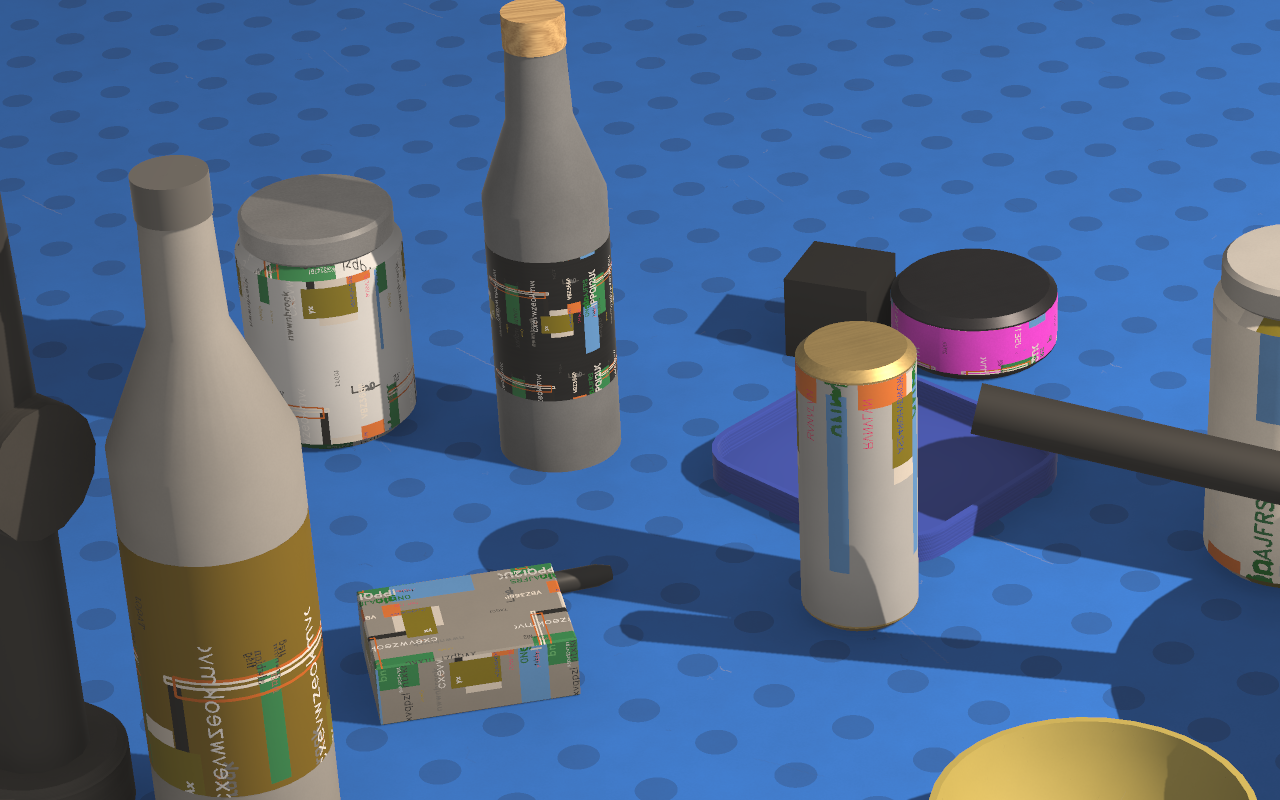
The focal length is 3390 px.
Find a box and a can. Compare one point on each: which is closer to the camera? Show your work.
Box: pixel (468, 643), depth: about 147.2 cm
Can: pixel (976, 312), depth: about 170.2 cm
Compare the depths: 147.2 < 170.2
Closer to the camera: box
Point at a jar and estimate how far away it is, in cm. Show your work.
Position in the image: (328, 305)
Edge pixels: (310, 175), (342, 447)
Span in pixels = sqrt((342 - 310)^2 + (447 - 175)^2) = 274 px
Physical span: about 13.6 cm
Depth = focal length * physical span / span in pixels = 3390 * 13.6 / 274 = 168.3 cm
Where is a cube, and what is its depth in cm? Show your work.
Position in the image: (836, 289)
Edge pixels: (784, 299), (890, 299)
Span in pixels = 890 - 784 = 106 px
Physical span: about 5.5 cm
Depth = focal length * physical span / span in pixels = 3390 * 5.5 / 106 = 175.9 cm
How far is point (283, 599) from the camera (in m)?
1.333
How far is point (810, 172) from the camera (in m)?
1.930
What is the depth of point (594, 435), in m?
1.650
